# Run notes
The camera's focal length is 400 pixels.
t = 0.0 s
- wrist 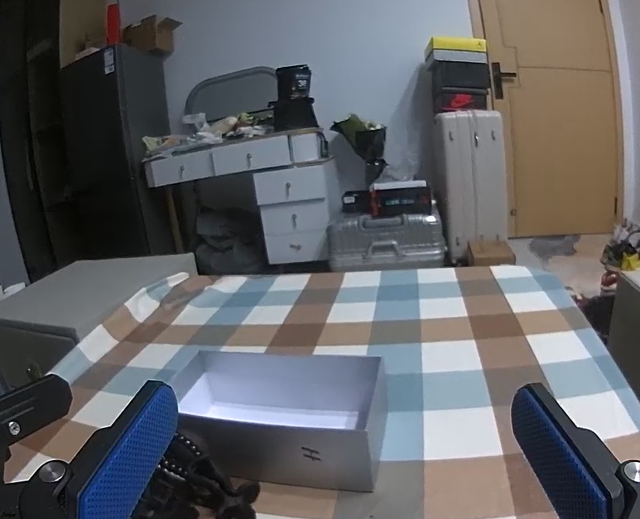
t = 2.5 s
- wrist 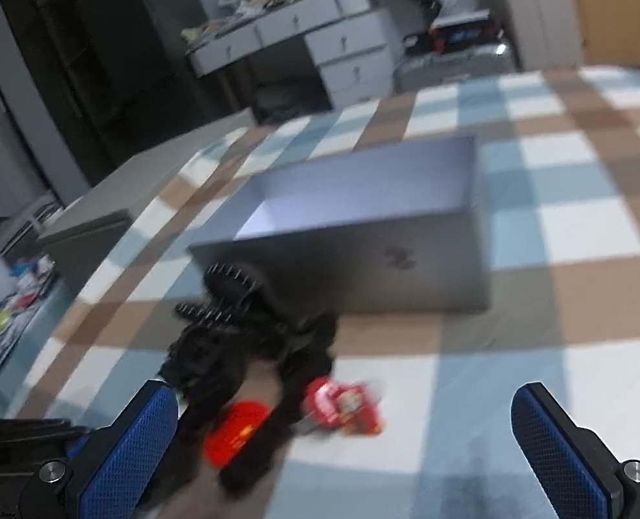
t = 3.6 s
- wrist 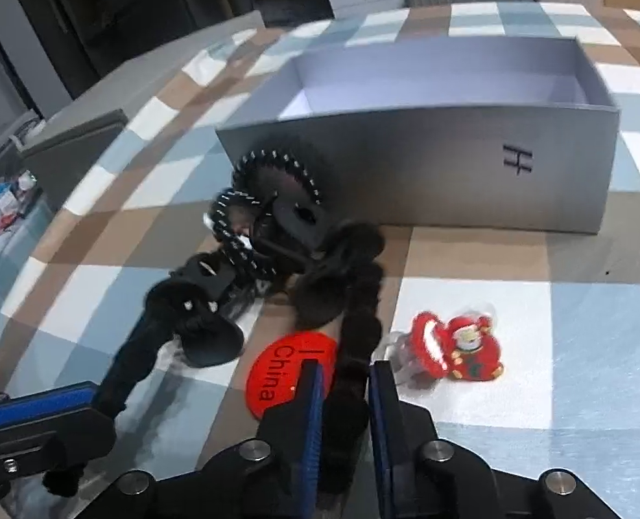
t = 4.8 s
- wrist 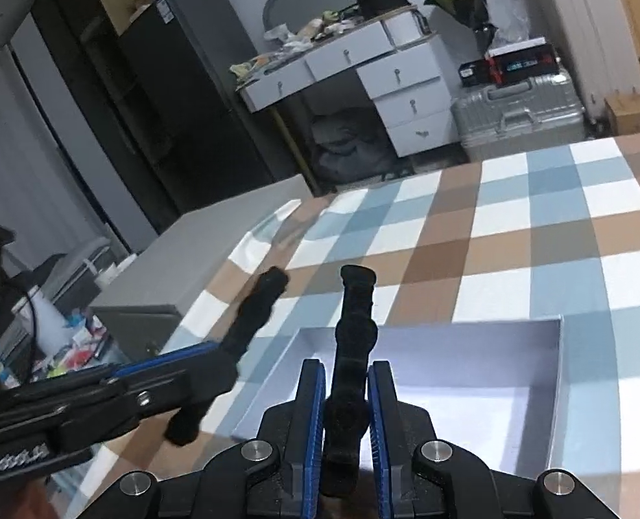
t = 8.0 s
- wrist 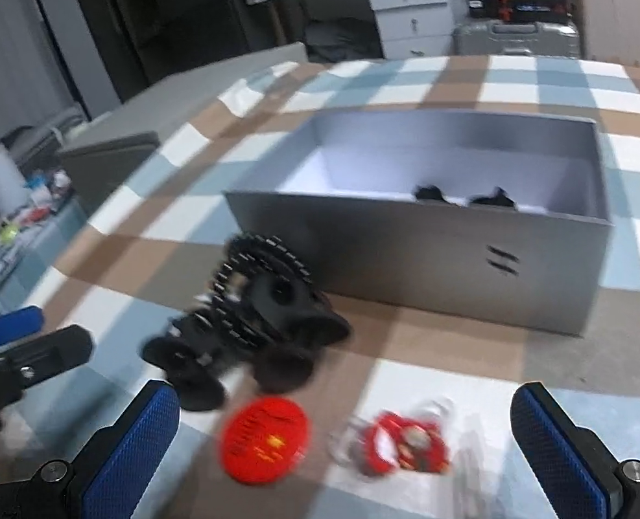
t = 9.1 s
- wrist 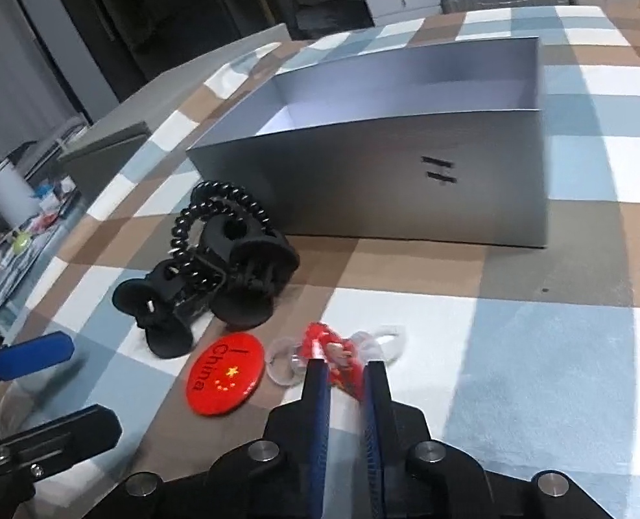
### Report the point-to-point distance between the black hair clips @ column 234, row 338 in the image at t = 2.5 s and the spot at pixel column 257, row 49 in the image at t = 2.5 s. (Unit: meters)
1.80m

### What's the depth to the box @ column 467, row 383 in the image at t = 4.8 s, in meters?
0.24m

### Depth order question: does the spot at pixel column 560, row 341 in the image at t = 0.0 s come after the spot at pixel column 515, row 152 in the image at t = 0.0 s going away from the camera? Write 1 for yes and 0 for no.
0

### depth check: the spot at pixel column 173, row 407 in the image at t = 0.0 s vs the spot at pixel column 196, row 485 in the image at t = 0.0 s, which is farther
the spot at pixel column 196, row 485 in the image at t = 0.0 s

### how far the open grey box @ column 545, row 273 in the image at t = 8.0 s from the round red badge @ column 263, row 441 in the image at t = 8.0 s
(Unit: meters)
0.13m

